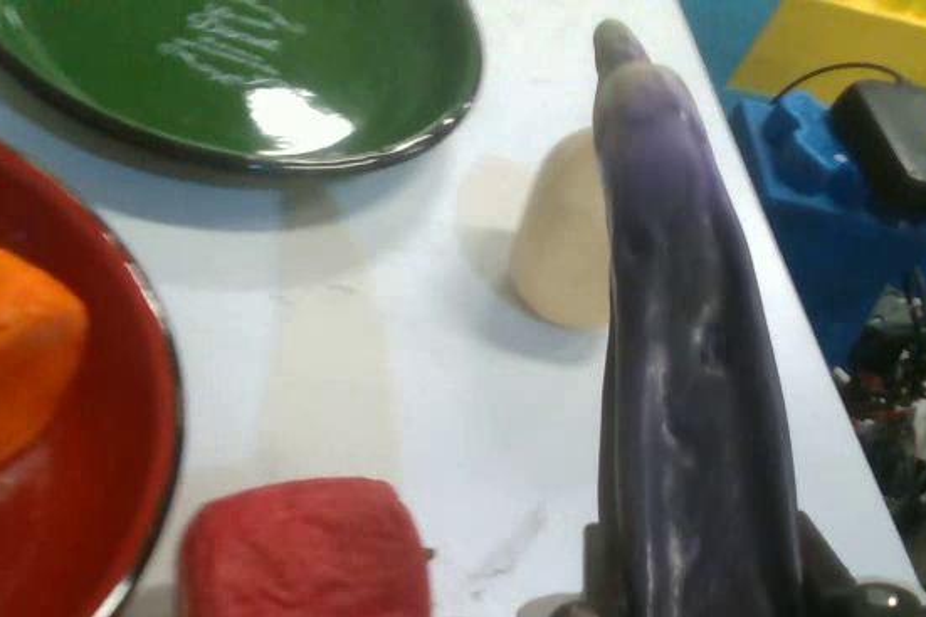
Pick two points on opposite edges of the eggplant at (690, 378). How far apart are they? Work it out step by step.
Physical size ≈ 3.0 cm
Endpoints: (604, 387), (775, 370)
Size in pixels = sqrt((775 - 604)^2 + (387 - 370)^2) = 172 px
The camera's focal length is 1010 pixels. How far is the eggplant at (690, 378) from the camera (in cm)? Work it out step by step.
Depth = focal length * physical size / size in pixels = 1010 * 3.0 / 172 = 17.6 cm
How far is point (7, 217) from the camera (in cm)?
32.9
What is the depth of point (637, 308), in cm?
17.9
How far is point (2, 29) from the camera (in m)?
0.38
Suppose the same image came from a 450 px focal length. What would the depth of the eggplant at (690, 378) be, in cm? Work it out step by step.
Depth = focal length * physical size / size in pixels = 450 * 3.0 / 172 = 7.8 cm
